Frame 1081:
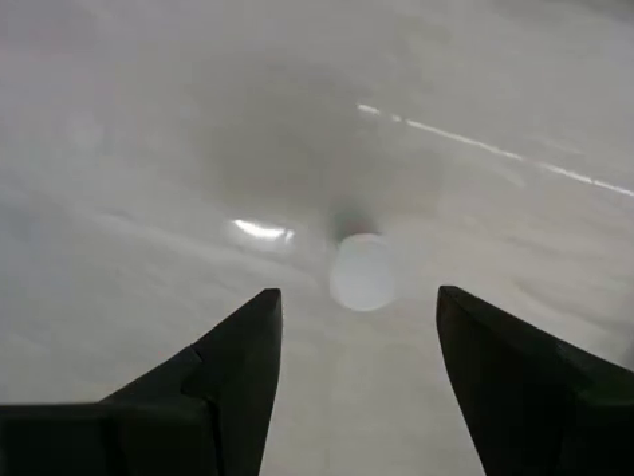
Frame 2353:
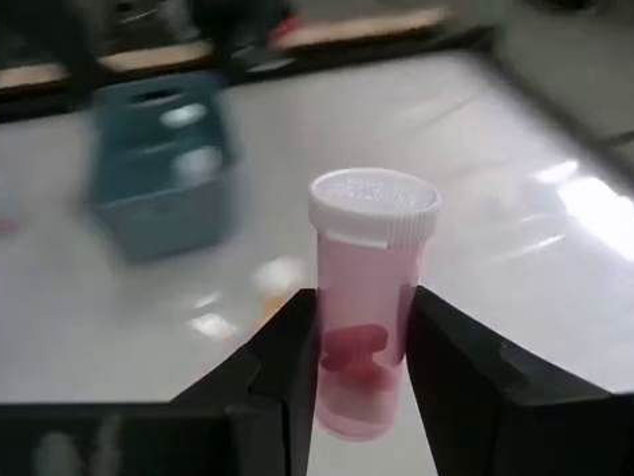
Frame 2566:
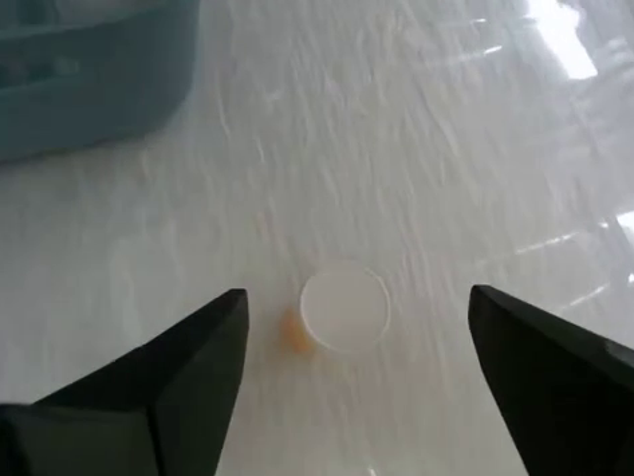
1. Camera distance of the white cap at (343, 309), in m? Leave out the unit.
0.117
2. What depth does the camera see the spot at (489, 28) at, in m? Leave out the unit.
0.238
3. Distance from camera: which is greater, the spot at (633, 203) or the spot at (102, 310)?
spot at (633, 203)
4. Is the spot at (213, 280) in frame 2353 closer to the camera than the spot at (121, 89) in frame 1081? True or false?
False
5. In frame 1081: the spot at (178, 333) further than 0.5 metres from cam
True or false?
False
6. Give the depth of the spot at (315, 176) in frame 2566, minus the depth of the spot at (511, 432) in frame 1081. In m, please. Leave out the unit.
0.122
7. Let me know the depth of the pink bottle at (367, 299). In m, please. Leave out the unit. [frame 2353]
0.080
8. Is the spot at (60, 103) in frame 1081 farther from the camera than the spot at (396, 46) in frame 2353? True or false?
False
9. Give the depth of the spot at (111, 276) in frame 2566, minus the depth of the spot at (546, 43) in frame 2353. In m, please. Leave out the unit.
-2.685
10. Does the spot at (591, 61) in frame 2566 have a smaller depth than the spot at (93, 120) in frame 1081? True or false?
False
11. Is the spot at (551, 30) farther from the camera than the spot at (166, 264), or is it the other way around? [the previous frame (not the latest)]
spot at (551, 30)
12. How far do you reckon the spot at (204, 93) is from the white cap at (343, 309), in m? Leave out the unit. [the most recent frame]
0.133
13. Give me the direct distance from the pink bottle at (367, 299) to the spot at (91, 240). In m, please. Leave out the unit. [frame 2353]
0.401
